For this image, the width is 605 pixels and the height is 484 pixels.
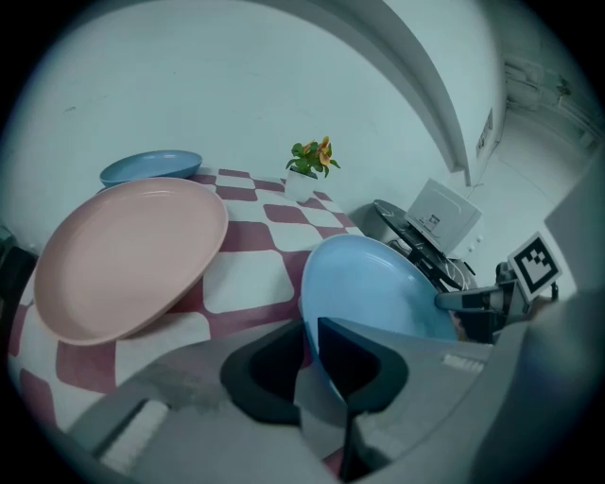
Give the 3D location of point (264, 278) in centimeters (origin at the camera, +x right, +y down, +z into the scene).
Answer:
(-4.4, 3.7, 14.9)

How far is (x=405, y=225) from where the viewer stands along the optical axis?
59.7cm

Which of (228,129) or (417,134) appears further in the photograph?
(417,134)

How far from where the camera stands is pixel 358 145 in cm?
57.1

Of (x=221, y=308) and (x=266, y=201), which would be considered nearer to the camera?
(x=221, y=308)

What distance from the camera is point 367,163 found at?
0.66 metres

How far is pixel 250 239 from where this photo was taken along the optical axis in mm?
185

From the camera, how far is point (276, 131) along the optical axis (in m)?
0.43

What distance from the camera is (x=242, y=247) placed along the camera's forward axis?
0.559 ft

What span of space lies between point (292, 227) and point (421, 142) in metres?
1.11

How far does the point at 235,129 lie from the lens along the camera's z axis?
372mm

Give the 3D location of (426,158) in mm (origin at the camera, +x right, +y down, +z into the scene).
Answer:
(923, -654, 783)

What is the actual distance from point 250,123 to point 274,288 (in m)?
0.53

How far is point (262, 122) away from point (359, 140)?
1.449 ft

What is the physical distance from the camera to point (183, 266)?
11.6 cm

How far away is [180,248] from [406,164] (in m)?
1.16

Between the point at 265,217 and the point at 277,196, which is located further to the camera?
the point at 277,196
